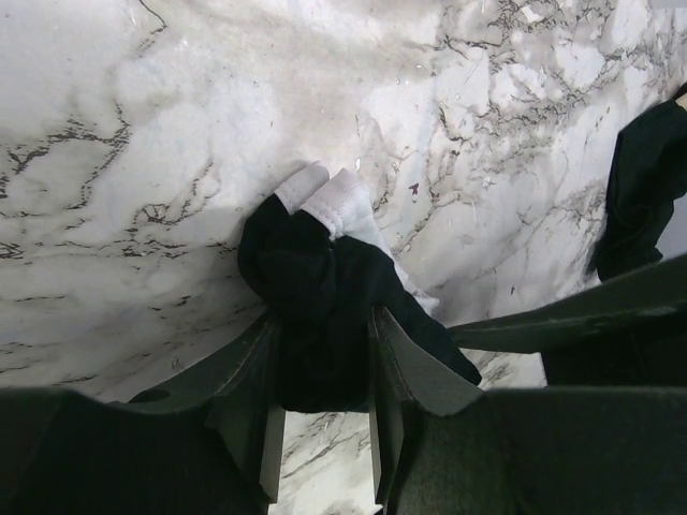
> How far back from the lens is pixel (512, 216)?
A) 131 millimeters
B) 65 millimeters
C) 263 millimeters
C) 263 millimeters
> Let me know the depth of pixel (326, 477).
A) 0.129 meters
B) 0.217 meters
B) 0.217 meters
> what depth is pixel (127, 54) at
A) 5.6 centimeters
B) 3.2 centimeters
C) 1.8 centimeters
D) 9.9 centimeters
D) 9.9 centimeters
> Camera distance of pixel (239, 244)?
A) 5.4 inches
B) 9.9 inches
A) 5.4 inches
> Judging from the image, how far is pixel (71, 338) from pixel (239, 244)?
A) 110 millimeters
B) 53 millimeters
B) 53 millimeters
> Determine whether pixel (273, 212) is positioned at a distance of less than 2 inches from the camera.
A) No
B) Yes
A) No
